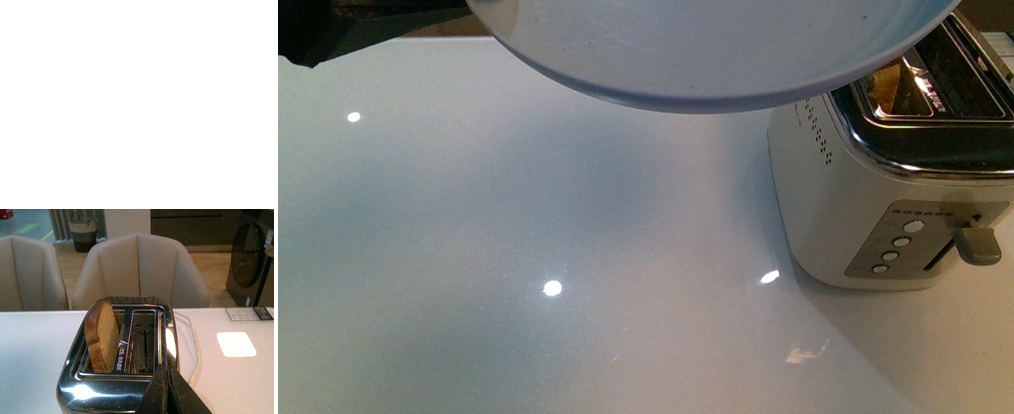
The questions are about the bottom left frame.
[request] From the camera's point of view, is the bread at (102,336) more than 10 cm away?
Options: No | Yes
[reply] Yes
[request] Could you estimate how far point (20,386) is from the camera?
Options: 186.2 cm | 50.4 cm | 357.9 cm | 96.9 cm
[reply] 50.4 cm
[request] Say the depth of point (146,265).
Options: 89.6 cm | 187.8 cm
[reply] 89.6 cm
